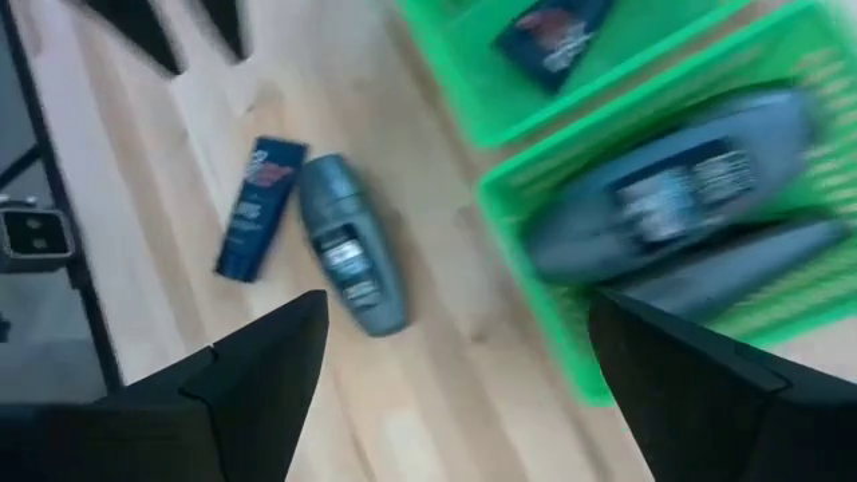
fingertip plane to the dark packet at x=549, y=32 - 16.3 centimeters
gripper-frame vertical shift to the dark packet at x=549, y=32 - 7.8 centimeters up
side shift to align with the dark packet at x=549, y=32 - 5.5 centimeters right
